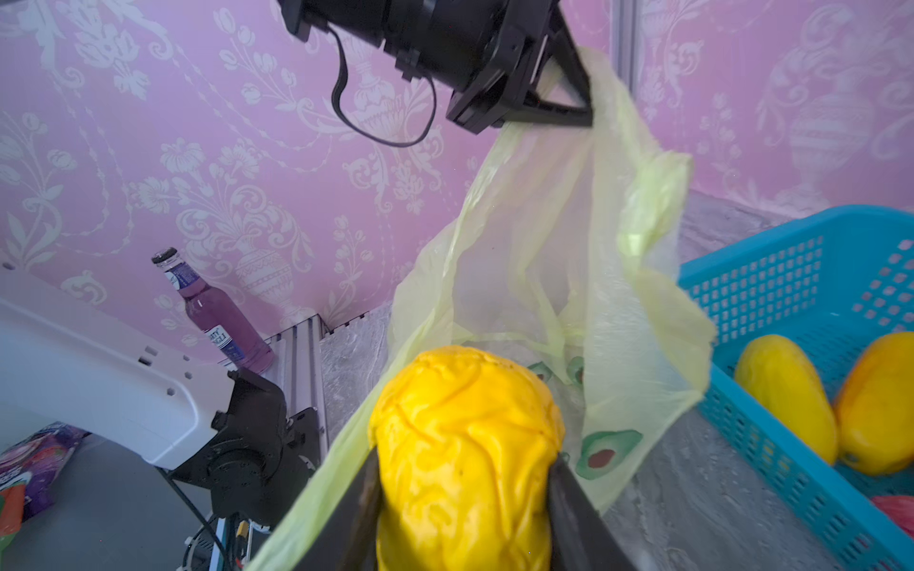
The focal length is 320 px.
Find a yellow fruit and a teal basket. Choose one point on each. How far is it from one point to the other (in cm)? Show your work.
Yellow fruit: pixel (464, 427), depth ≈ 8.0 cm
Teal basket: pixel (814, 282), depth ≈ 34.1 cm
Difference in the image plane ≈ 37.8 cm
Depth difference = 34.1 - 8.0 = 26.1 cm
Straight-line distance = sqrt(difference in the image plane^2 + depth difference^2) = sqrt(37.8^2 + 26.1^2) = 45.9 cm
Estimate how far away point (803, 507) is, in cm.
22.3
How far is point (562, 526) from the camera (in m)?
0.07
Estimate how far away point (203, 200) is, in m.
0.47
